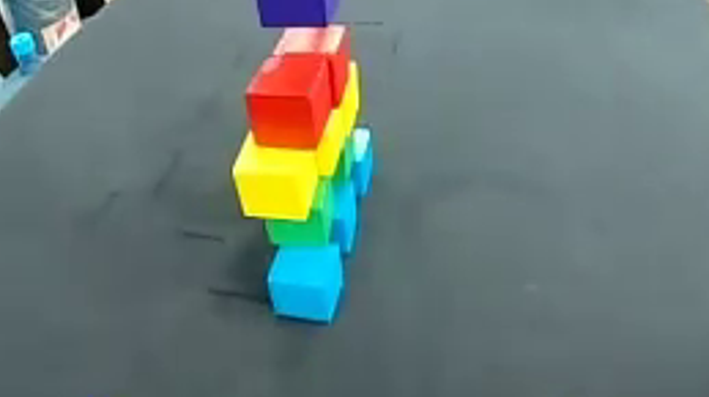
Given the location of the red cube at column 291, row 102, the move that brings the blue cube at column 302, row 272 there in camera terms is 0.2 cm to the left, 7.6 cm up and 4.3 cm back.
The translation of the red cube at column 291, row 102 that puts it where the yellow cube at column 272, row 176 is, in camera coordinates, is 0.9 cm to the left, 3.1 cm down and 1.1 cm forward.
